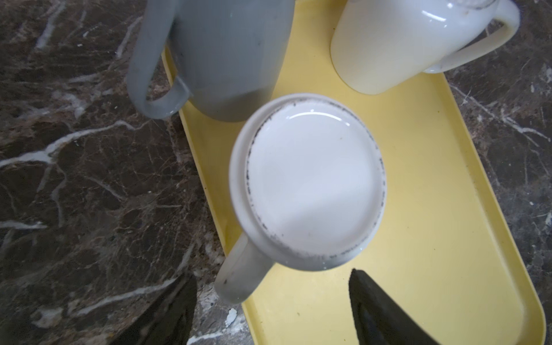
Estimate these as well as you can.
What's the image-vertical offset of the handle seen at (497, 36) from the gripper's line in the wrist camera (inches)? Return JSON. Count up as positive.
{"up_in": 4.3}
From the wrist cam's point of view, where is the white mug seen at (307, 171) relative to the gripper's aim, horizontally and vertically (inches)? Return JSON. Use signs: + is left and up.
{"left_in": -0.7, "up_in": 1.9}
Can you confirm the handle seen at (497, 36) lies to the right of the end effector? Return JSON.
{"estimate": true}
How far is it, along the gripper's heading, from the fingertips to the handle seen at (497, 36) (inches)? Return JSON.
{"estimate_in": 4.7}
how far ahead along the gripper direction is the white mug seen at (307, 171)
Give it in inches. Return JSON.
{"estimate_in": 0.7}
